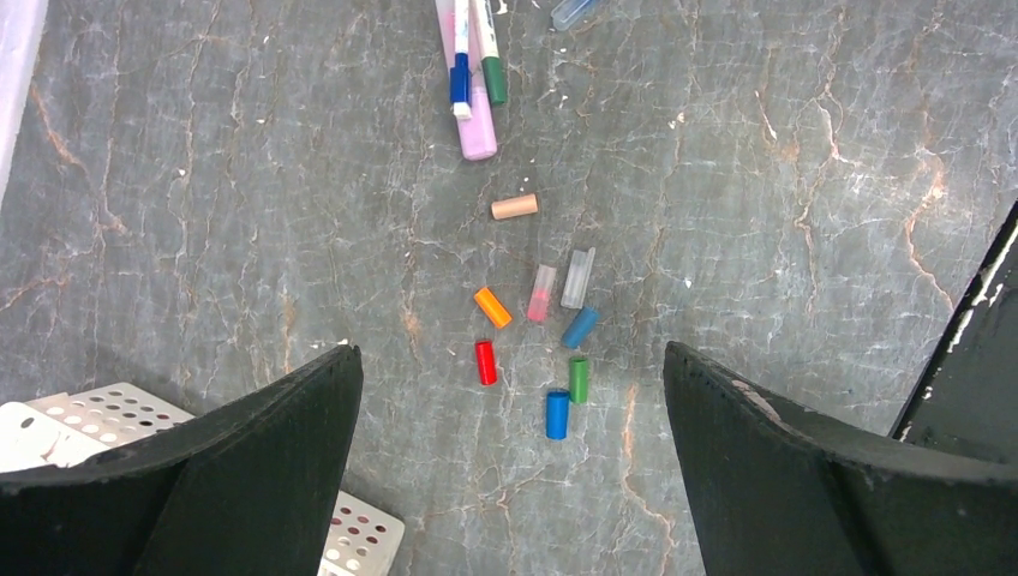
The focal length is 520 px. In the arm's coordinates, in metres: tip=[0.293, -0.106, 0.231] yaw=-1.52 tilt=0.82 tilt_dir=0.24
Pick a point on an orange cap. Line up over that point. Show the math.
Orange cap: pixel (485, 299)
Where the gripper would land: (574, 291)
Error right in the image ~ -0.062 m
Error up in the image ~ -0.006 m
Image right, in the arm's axes = (cos(yaw), sin(yaw)) = (cos(-1.52), sin(-1.52)) = (0.051, -0.999)
Image up, in the arm's axes = (-sin(yaw), cos(yaw)) = (0.999, 0.051)
Move = error right * image right + error up * image up = -0.062 * (0.051, -0.999) + (-0.006) * (0.999, 0.051) = (-0.009, 0.062) m
Goal = tip + move = (0.293, -0.106) + (-0.009, 0.062) = (0.284, -0.044) m
Length of the move = sqrt((-0.009)**2 + 0.062**2) = 0.063 m
Already lined up (within 0.02 m)? 0.063 >= 0.02, so no
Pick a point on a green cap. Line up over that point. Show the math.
Green cap: pixel (492, 63)
Where the gripper would land: (574, 291)
Error right in the image ~ -0.054 m
Error up in the image ~ 0.155 m
Image right, in the arm's axes = (cos(yaw), sin(yaw)) = (cos(-1.52), sin(-1.52)) = (0.051, -0.999)
Image up, in the arm's axes = (-sin(yaw), cos(yaw)) = (0.999, 0.051)
Move = error right * image right + error up * image up = -0.054 * (0.051, -0.999) + 0.155 * (0.999, 0.051) = (0.152, 0.062) m
Goal = tip + move = (0.293, -0.106) + (0.152, 0.062) = (0.445, -0.044) m
Length of the move = sqrt(0.152**2 + 0.062**2) = 0.164 m
Already lined up (within 0.02 m)? 0.164 >= 0.02, so no
